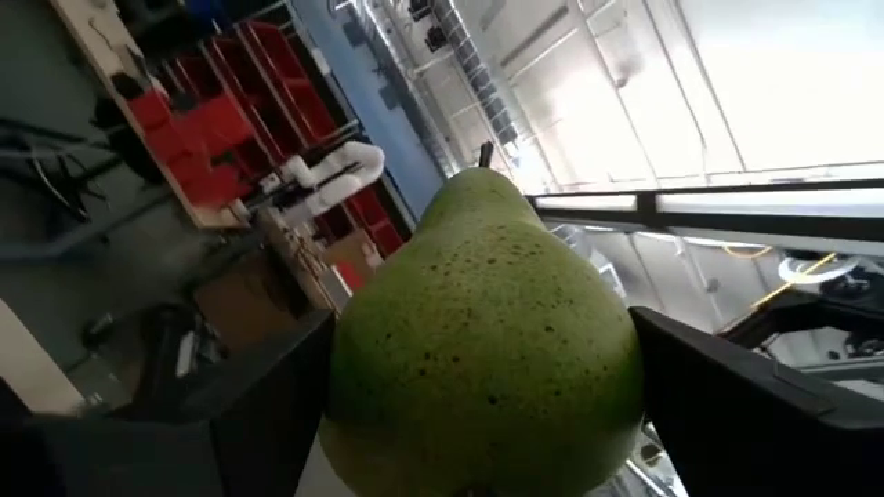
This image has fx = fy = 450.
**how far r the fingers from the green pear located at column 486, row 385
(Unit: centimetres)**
The fingertips are 3.0 centimetres from the green pear located at column 486, row 385.

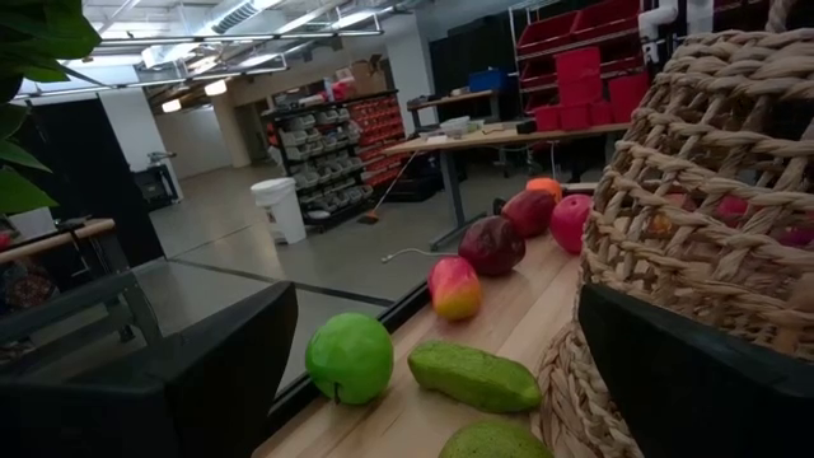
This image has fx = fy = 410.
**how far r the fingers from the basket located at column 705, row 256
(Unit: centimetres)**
The fingertips are 12.4 centimetres from the basket located at column 705, row 256.

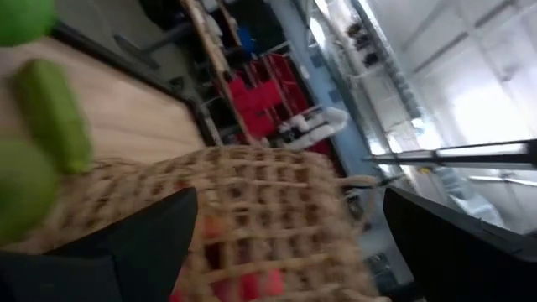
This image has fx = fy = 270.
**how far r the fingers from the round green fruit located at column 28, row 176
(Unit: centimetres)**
The fingertips are 17.1 centimetres from the round green fruit located at column 28, row 176.

